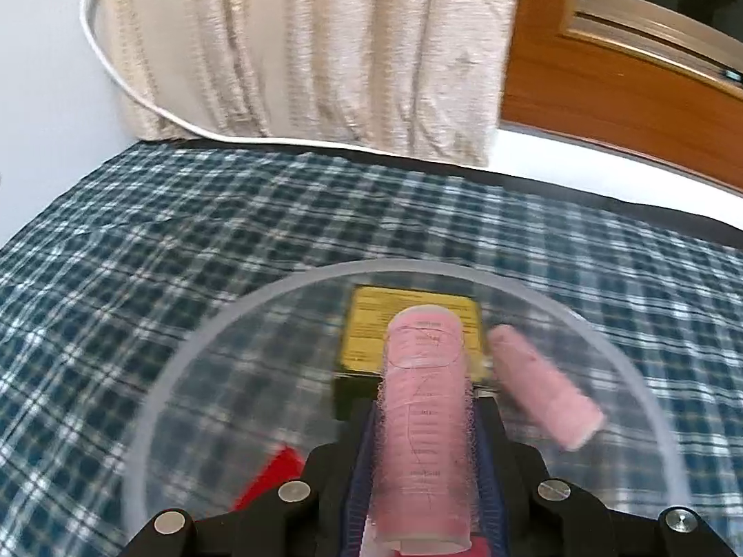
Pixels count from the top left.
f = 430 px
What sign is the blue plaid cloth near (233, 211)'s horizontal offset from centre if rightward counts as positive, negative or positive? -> negative
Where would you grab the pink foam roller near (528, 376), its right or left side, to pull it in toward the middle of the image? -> left
